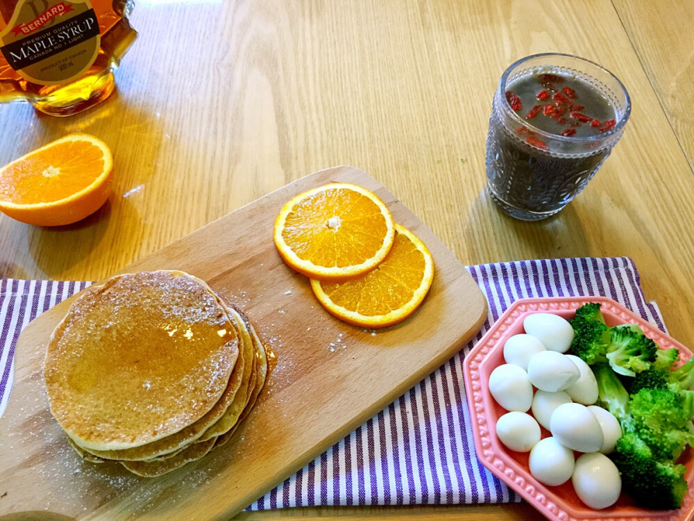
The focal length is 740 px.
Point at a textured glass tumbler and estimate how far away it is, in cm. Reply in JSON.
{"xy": [554, 153], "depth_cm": 44.7}
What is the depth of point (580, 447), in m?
0.378
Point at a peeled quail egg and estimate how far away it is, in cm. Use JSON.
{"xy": [596, 480], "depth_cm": 37.6}
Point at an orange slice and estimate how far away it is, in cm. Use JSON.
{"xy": [334, 231], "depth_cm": 47.5}
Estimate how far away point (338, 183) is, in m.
0.502
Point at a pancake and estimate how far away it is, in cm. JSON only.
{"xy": [139, 360], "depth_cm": 41.0}
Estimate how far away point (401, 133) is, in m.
0.563
